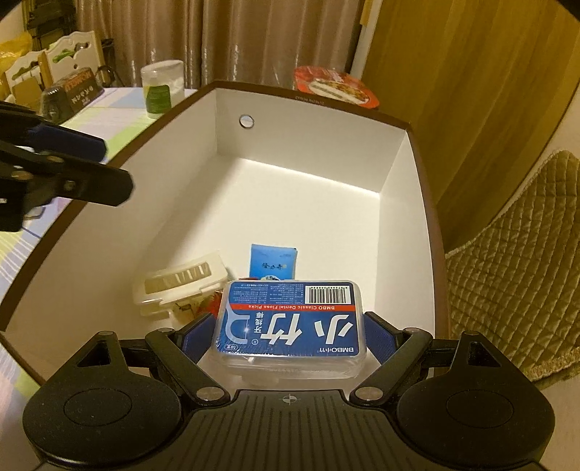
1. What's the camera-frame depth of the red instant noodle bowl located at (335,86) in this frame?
36.8 cm
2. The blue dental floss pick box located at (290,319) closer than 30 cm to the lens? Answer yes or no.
yes
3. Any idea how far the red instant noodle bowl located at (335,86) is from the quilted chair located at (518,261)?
50.6 cm
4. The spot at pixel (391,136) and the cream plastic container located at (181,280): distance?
27.6 cm
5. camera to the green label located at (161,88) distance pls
38.1 cm
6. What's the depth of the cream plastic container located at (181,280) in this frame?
21.5 cm
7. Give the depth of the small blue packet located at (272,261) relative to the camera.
26.6 cm
